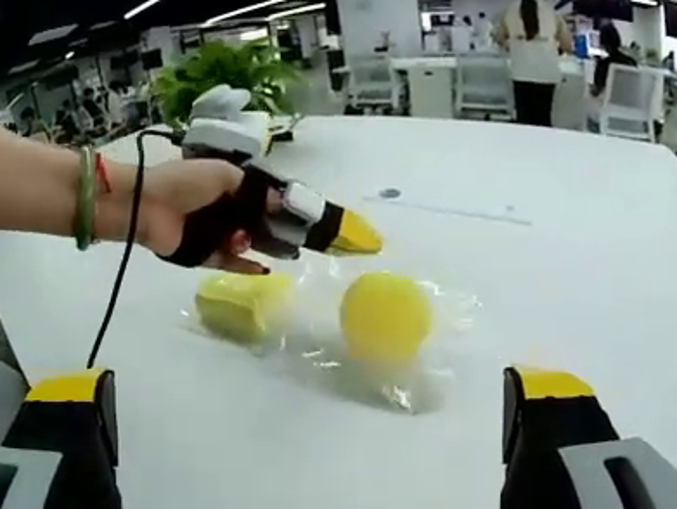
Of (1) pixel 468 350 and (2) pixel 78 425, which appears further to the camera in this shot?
(1) pixel 468 350

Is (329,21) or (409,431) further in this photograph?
(329,21)

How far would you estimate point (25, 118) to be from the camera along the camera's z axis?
3.85 m

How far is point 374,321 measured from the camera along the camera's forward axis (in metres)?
0.30

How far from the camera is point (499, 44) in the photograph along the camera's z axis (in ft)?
7.57

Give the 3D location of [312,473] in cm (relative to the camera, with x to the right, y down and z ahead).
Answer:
(-1.6, 16.7, 24.0)

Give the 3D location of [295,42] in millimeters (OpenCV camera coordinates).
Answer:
(-637, -3308, 5002)

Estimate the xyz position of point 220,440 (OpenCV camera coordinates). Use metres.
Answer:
(-0.094, 0.159, 0.268)

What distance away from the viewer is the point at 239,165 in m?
0.27

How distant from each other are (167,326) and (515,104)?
3.07 meters

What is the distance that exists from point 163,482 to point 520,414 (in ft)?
0.91

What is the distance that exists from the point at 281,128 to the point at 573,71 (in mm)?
2720

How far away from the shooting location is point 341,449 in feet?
0.84

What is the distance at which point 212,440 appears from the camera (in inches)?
10.53

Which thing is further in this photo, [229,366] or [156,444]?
[229,366]

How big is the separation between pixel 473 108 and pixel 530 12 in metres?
1.03

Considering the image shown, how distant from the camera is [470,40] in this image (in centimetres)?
444.1

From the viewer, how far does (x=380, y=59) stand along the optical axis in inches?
123.77

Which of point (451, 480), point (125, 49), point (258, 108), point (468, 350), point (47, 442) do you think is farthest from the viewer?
point (125, 49)

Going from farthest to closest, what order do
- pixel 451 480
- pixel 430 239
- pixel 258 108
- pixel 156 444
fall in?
pixel 258 108, pixel 430 239, pixel 156 444, pixel 451 480

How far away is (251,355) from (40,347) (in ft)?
1.01

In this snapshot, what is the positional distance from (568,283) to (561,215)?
0.17 metres

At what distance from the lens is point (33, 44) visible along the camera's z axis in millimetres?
3498
